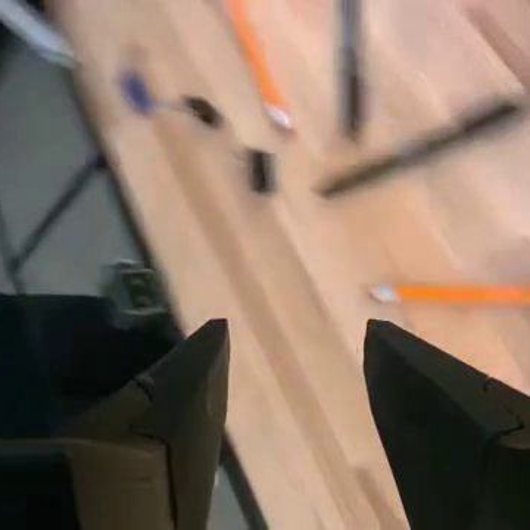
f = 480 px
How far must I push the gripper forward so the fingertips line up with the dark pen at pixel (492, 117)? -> ~19.6 cm
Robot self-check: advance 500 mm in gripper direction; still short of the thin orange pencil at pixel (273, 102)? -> no
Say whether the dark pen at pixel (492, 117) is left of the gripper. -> no
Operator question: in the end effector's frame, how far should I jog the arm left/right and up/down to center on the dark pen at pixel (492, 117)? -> 12.6 cm to the right, 3.6 cm up
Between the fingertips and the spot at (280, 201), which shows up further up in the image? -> the spot at (280, 201)
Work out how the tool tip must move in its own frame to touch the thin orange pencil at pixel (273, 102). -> 0.1 cm to the left, 4.0 cm up, 29.8 cm forward
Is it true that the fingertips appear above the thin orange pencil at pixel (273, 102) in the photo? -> no
